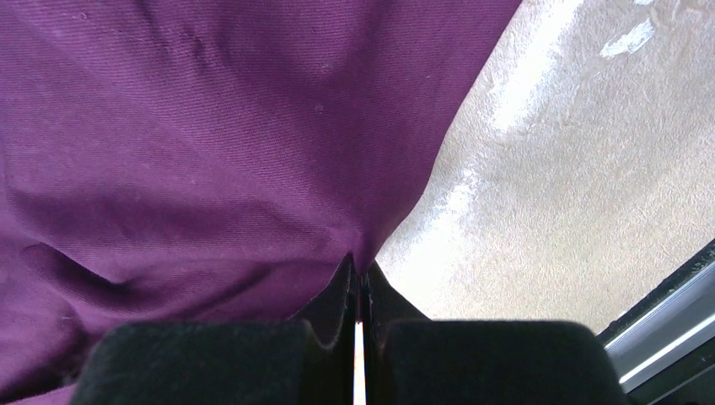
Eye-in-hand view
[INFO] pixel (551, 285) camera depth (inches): 6.4
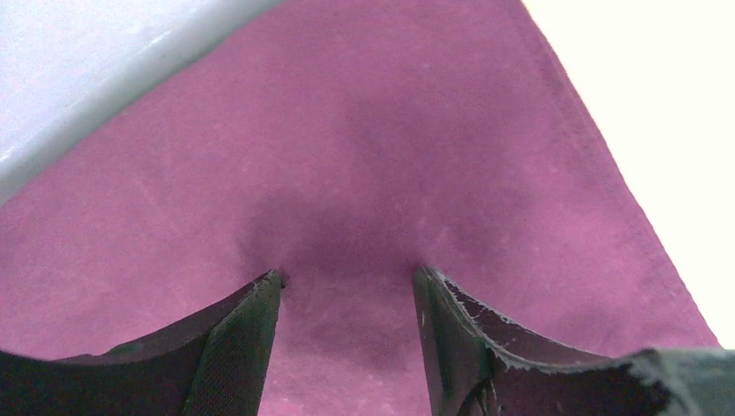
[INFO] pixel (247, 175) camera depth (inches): 5.8
